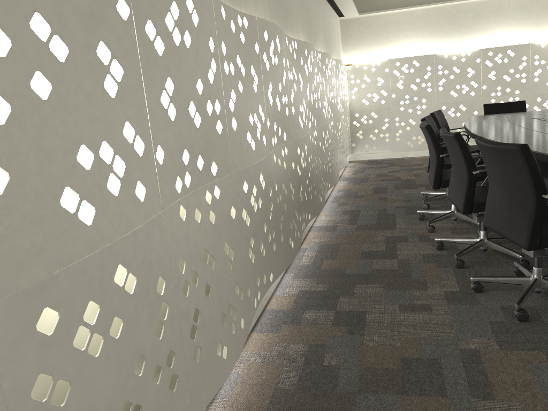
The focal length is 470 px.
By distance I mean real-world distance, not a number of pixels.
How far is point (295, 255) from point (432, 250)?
89cm

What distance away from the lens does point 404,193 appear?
4.65 meters

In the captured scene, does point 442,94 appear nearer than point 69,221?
No

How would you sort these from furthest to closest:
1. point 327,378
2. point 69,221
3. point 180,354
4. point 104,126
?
point 327,378 → point 180,354 → point 104,126 → point 69,221

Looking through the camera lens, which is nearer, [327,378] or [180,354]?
[180,354]

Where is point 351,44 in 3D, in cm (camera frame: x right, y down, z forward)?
(111, -231, 681)

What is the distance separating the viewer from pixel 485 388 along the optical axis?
161 cm

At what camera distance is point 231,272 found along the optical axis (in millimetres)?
1776

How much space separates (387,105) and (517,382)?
18.3 ft

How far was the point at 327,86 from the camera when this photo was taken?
468 centimetres

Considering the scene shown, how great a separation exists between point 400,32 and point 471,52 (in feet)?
3.25

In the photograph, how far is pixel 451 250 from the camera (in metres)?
2.95

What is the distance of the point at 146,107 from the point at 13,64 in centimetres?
43

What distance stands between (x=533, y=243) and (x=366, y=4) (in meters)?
5.56

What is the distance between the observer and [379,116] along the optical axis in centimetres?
680

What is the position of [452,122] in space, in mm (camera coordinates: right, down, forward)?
(2483, -1150, 6603)

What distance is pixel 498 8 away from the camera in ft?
20.6

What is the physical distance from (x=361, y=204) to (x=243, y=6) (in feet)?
8.18

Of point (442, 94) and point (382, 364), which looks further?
point (442, 94)

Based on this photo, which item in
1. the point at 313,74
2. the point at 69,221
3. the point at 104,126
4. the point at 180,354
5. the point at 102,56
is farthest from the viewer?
the point at 313,74

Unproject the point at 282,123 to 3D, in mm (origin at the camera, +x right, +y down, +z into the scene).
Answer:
(51, -478, 2761)

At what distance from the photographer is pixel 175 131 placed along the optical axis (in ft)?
4.53

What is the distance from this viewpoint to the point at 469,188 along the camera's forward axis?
8.38ft
